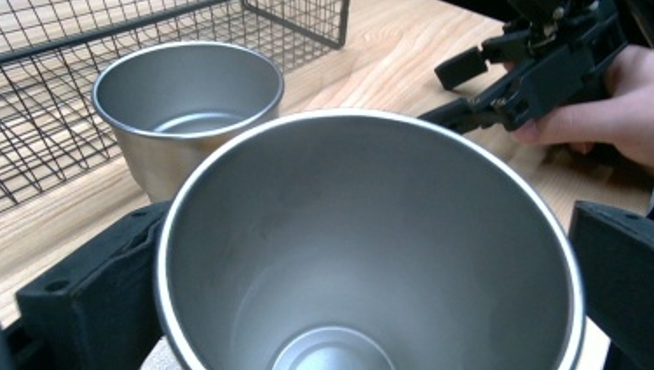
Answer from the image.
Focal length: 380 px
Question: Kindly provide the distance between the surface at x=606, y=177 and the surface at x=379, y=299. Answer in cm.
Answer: Close to 22.8cm.

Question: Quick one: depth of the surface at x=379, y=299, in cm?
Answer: The depth is 15.1cm.

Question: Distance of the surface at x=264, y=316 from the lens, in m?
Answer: It's roughly 0.132m from the lens.

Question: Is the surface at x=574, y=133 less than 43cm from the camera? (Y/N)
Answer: Y.

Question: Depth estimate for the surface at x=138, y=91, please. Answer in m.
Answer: Roughly 0.187m from the viewpoint.

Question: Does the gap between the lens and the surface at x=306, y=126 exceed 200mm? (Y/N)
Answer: N.

